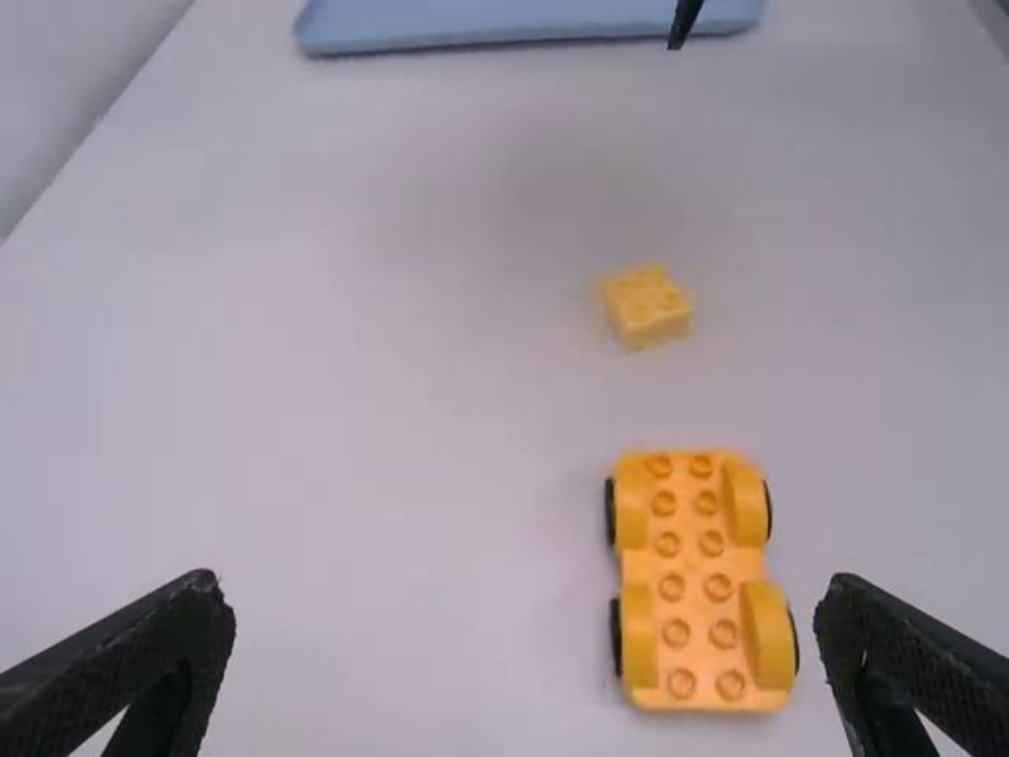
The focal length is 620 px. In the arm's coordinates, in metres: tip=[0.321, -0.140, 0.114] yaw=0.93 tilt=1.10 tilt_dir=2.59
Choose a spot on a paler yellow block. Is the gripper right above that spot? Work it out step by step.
Paler yellow block: pixel (702, 630)
Going straight down, the gripper lands at: (598, 733)
Error right in the image ≈ 0.039 m
Error up in the image ≈ 0.028 m
Image right, in the arm's axes = (cos(yaw), sin(yaw)) = (cos(0.93), sin(0.93)) = (0.598, 0.802)
Image up, in the arm's axes = (-sin(yaw), cos(yaw)) = (-0.802, 0.598)
Move = error right × image right + error up × image up = 0.039 × (0.598, 0.802) + 0.028 × (-0.802, 0.598) = (0.001, 0.048) m
Goal = tip + move = (0.321, -0.140) + (0.001, 0.048) = (0.322, -0.092) m
Distance to move = √(0.001² + 0.048²) = 0.048 m
Lined up (within 0.02 m)? 0.048 ≥ 0.02, so no
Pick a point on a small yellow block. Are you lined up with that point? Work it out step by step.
Small yellow block: pixel (647, 306)
Going straight down, the gripper lands at: (598, 733)
Error right in the image ≈ 0.038 m
Error up in the image ≈ 0.176 m
Image right, in the arm's axes = (cos(yaw), sin(yaw)) = (cos(0.93), sin(0.93)) = (0.598, 0.802)
Image up, in the arm's axes = (-sin(yaw), cos(yaw)) = (-0.802, 0.598)
Move = error right × image right + error up × image up = 0.038 × (0.598, 0.802) + 0.176 × (-0.802, 0.598) = (-0.118, 0.136) m
Goal = tip + move = (0.321, -0.140) + (-0.118, 0.136) = (0.203, -0.004) m
Distance to move = √((-0.118)² + 0.136²) = 0.180 m
Lined up (within 0.02 m)? 0.180 ≥ 0.02, so no
